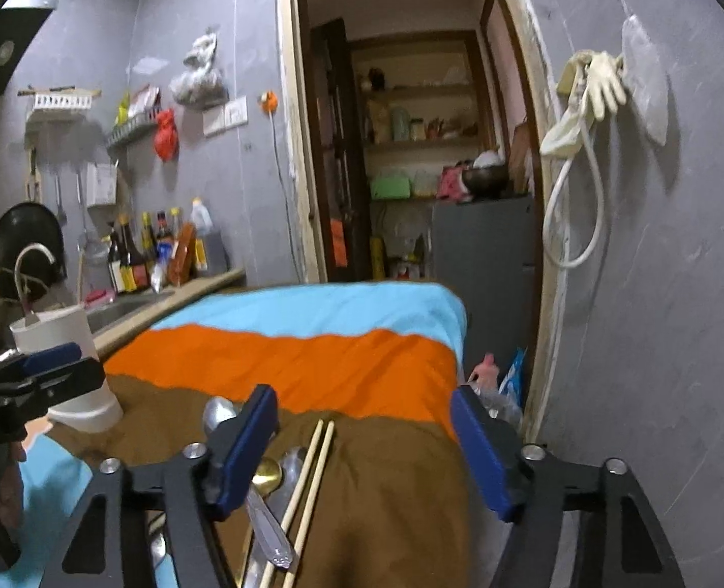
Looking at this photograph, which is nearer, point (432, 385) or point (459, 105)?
point (432, 385)

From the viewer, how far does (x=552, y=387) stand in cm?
86.4

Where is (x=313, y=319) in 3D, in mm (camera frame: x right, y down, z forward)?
(-71, 37, 452)

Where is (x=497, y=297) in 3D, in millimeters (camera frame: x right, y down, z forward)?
(553, 9, 1195)

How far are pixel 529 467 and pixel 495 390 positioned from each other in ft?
4.192

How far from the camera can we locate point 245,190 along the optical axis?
882 millimetres

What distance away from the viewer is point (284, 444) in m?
0.215

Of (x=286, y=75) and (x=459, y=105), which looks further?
(x=459, y=105)

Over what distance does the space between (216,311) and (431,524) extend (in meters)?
0.485

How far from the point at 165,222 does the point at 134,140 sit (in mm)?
413

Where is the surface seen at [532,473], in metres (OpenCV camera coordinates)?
(0.044, 0.045, 0.061)

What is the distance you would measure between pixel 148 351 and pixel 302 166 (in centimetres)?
65.5

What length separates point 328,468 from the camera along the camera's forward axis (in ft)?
0.628

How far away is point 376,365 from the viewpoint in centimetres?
32.5

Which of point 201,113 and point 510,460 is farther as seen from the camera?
point 201,113

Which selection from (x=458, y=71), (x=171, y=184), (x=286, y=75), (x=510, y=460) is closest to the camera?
(x=510, y=460)

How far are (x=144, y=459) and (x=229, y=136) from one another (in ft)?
3.077

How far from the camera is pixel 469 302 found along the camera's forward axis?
1.223 m

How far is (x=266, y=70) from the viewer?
2.451 feet

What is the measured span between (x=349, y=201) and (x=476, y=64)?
1.333 m

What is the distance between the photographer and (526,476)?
0.062 meters

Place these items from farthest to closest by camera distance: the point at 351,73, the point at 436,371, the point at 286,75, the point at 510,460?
the point at 351,73, the point at 286,75, the point at 436,371, the point at 510,460

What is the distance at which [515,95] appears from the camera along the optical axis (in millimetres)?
1243
